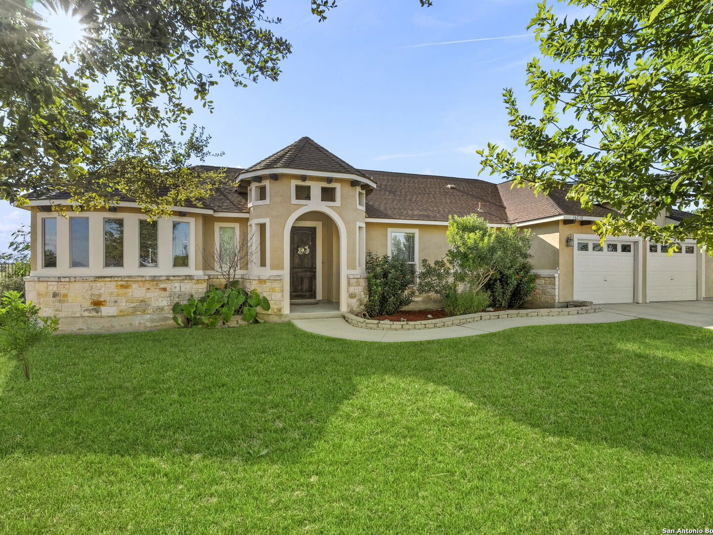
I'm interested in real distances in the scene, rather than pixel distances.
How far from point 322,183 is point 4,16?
8.45m

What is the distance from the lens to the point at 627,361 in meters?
6.70

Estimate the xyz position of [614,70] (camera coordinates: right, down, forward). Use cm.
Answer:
(356, -272, 507)

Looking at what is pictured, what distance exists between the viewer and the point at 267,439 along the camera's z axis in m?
4.06

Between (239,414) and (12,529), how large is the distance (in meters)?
2.18

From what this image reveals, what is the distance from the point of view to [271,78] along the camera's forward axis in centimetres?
550

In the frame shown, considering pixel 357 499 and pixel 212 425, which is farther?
pixel 212 425

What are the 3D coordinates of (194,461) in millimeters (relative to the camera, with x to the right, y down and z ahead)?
(-1537, 1855, 3648)

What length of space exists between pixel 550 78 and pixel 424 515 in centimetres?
536

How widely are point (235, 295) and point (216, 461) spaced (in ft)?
25.2

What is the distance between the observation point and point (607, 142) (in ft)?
15.9

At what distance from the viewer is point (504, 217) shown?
51.2 feet

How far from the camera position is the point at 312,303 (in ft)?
44.5

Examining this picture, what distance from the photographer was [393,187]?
53.0 feet

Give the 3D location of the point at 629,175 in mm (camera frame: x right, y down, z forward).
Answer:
(3211, -1080, 4322)

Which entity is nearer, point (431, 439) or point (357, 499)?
point (357, 499)

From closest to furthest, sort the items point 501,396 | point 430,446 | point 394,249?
1. point 430,446
2. point 501,396
3. point 394,249

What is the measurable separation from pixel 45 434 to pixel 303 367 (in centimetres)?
341

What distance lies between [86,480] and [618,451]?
4.99m

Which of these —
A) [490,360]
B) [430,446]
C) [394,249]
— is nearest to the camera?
[430,446]

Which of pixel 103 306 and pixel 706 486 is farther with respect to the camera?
pixel 103 306

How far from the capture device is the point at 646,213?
177 inches

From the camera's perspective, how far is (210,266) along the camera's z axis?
41.1 feet
